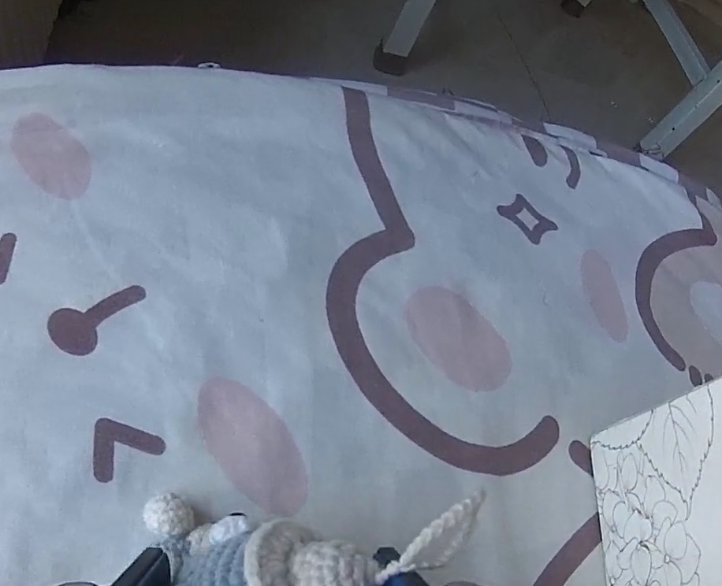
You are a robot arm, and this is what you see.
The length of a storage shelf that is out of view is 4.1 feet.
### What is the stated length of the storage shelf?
4.1 feet

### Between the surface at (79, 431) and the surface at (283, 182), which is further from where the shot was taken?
My answer is the surface at (283, 182).

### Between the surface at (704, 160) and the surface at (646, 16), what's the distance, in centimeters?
It comes to 43.4 centimeters.

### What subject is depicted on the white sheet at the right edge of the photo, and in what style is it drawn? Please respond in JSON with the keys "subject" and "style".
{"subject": "flowers and leaves", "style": "line drawing"}

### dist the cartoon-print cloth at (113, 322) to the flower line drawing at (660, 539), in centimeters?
About 21.6 centimeters apart.

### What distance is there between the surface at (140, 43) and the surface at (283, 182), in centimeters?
About 37.1 centimeters apart.

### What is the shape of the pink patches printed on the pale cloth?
The pink patches are oval.

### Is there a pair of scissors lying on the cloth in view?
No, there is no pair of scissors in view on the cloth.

